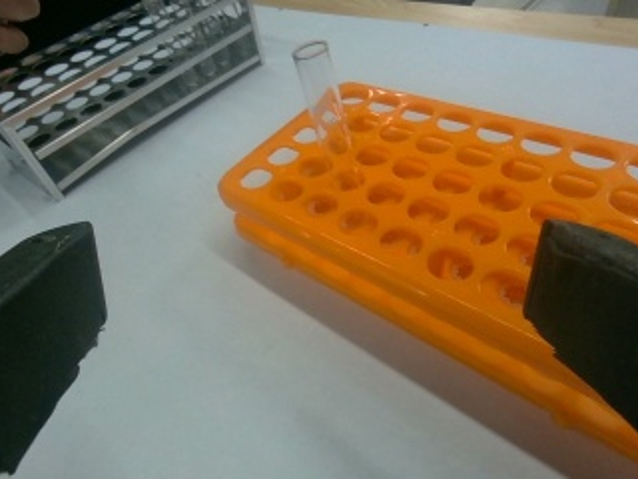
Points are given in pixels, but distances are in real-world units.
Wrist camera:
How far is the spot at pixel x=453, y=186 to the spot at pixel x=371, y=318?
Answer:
7.5 cm
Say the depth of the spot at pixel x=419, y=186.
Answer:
20.9 cm
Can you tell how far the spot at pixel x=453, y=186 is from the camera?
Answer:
21.2 cm
